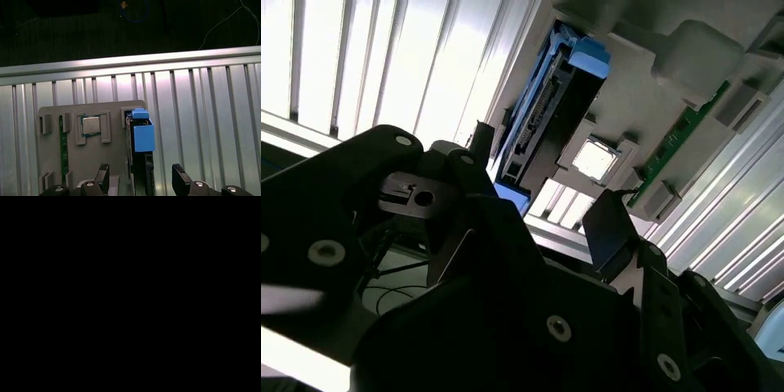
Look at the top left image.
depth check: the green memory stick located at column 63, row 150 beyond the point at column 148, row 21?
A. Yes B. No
B. No
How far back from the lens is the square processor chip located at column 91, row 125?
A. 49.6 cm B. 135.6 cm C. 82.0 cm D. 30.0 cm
D. 30.0 cm
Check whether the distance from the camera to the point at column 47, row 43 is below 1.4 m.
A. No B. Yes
B. Yes
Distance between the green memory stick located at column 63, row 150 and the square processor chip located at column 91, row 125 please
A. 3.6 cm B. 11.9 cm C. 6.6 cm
C. 6.6 cm
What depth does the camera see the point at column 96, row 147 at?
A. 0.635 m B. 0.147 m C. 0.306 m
C. 0.306 m
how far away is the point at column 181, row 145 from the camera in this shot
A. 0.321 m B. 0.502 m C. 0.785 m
A. 0.321 m
